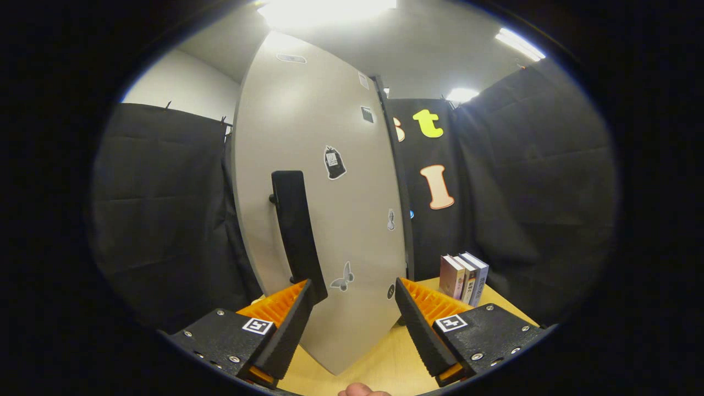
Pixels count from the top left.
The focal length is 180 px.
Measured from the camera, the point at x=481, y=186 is thirty-six inches away.
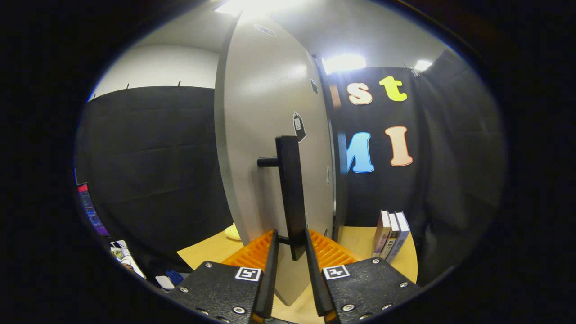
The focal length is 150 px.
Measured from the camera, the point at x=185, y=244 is thirty-two inches away.
